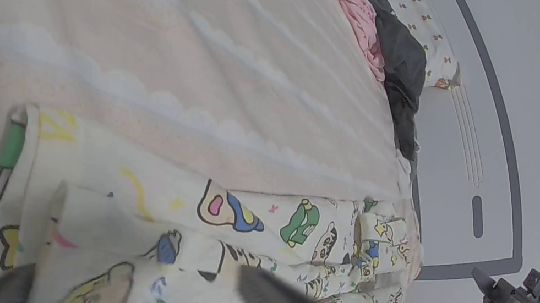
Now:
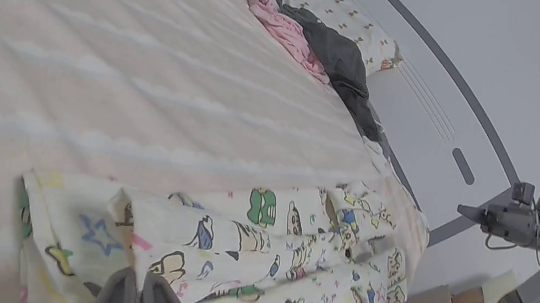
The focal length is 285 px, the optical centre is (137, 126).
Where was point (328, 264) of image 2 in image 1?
[340, 296]
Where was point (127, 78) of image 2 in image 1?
[185, 11]
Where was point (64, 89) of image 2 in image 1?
[97, 4]
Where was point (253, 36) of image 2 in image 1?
[326, 5]
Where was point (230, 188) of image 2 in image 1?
[271, 186]
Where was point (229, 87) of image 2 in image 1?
[295, 56]
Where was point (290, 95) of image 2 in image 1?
[348, 85]
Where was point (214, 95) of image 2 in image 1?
[279, 62]
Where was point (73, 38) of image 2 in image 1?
out of view
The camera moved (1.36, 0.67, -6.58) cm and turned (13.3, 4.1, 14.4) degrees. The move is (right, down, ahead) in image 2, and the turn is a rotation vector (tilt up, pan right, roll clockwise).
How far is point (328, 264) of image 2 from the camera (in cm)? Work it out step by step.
Match in image 1: (340, 296)
Lens distortion: too large to triangulate
Depth ≈ 27.3 cm
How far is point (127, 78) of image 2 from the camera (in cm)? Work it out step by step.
Match in image 1: (185, 11)
Lens distortion: too large to triangulate
Depth ≈ 27.3 cm
